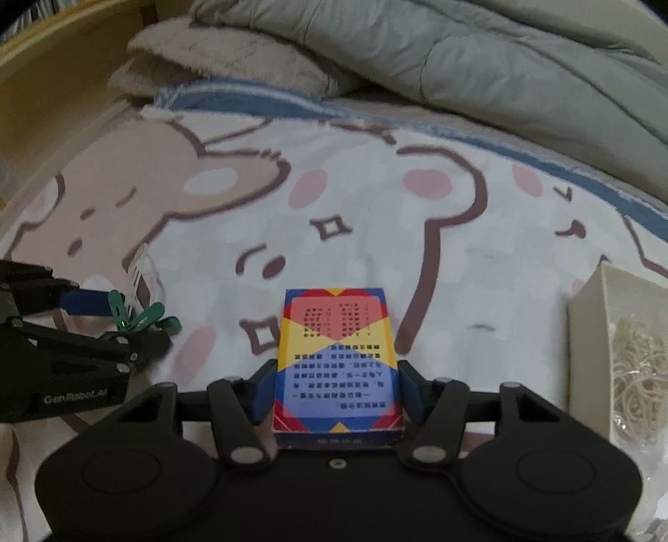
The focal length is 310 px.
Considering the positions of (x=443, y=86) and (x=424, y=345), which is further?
(x=443, y=86)

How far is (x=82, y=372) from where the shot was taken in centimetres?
8.9

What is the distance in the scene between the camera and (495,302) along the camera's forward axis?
0.637ft

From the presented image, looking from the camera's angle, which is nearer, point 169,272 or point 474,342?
point 474,342

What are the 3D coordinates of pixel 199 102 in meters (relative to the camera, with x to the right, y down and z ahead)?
(-0.215, -0.284, 0.375)

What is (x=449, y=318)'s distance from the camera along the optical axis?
0.625 feet

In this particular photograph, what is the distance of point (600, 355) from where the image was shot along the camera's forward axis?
12.7 cm

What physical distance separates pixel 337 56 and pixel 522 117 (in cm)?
29.7

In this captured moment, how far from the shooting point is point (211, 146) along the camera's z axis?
1.082 ft

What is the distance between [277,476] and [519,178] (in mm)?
305

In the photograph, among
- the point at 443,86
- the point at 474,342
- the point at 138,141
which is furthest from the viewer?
the point at 443,86

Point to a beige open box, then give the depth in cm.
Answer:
[585,355], 14.6 cm

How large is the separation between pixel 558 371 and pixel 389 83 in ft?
1.48

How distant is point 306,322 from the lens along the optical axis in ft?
0.48

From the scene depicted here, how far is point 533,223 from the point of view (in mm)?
226

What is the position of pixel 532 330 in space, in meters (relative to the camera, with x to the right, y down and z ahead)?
(0.129, 0.028, 0.181)

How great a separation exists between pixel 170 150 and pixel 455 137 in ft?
1.17

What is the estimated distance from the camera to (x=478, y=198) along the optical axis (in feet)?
0.79
